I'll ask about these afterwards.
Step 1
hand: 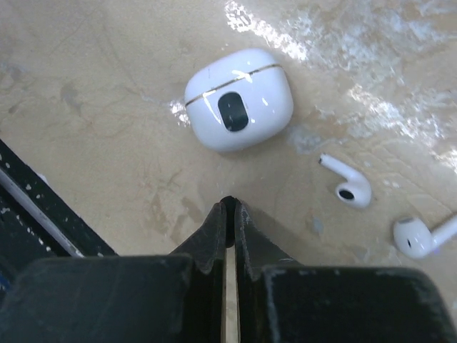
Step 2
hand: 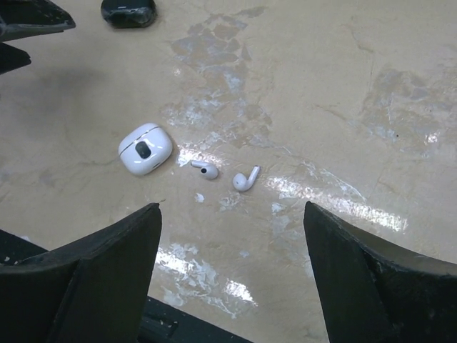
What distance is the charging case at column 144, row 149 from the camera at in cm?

Its depth is about 28.0 cm.

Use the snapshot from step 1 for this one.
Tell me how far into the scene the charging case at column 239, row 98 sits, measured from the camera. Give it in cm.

Somewhere near 13.1 cm.

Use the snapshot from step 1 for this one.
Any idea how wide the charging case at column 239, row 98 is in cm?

It's about 5.1 cm across.

